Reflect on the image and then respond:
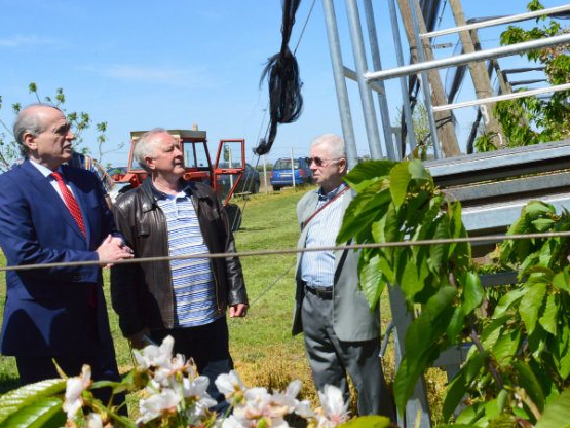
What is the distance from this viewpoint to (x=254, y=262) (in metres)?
15.4

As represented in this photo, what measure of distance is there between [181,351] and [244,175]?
24.4 m

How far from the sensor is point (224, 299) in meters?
4.69

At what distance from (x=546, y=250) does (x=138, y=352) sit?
1.32 m

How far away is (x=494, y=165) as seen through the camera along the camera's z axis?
2490 millimetres

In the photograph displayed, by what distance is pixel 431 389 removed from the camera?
5.79 m

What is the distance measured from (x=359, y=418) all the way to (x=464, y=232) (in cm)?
82

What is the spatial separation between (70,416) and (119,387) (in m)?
0.09

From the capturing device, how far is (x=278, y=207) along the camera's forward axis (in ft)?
95.3

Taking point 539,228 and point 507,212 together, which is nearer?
point 539,228

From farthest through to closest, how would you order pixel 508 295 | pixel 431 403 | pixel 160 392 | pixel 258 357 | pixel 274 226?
pixel 274 226 → pixel 258 357 → pixel 431 403 → pixel 508 295 → pixel 160 392

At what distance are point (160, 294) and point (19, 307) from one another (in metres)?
0.92

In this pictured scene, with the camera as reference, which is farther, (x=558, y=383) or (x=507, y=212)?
(x=507, y=212)

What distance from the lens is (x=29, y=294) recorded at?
3.65 meters

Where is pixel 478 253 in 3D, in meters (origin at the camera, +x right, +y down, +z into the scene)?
(0.97, 0.20, 4.22)

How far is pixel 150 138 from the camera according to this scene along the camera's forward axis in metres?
4.71

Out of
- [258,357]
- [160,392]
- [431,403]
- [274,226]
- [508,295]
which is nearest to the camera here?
[160,392]

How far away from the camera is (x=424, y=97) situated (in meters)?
4.79

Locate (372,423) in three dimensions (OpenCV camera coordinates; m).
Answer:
(0.10, 0.25, 1.00)

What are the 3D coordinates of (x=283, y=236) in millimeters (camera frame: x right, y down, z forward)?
(-20, 488, 18731)

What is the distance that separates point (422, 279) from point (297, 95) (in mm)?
4111

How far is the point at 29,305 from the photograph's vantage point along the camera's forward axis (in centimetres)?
365

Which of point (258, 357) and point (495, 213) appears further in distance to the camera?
point (258, 357)
